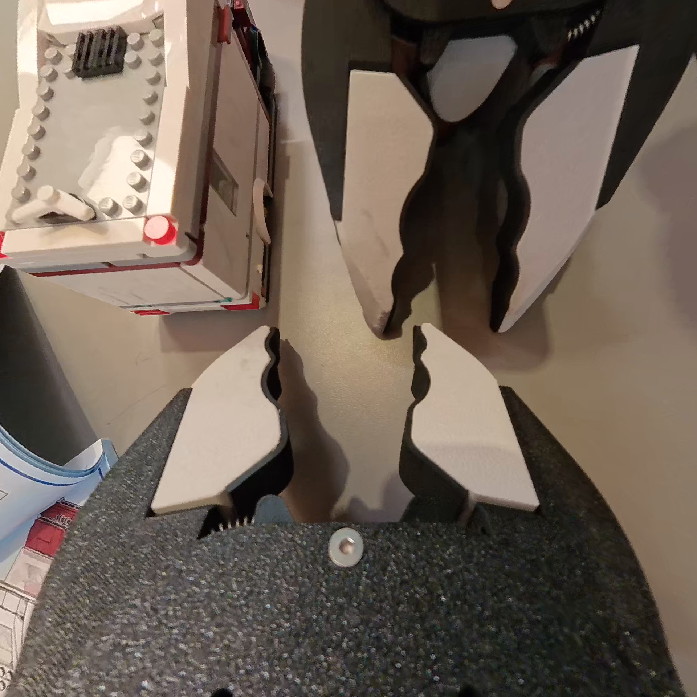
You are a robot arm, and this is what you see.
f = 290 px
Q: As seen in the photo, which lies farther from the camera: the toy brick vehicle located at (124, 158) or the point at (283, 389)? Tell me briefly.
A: The point at (283, 389) is the farther one.
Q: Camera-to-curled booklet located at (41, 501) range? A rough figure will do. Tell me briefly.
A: 13 cm or so.
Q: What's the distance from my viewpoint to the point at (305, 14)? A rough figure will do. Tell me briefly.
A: 8 cm from the camera.
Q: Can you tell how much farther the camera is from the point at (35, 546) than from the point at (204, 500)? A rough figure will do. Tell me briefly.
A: About 8 cm.
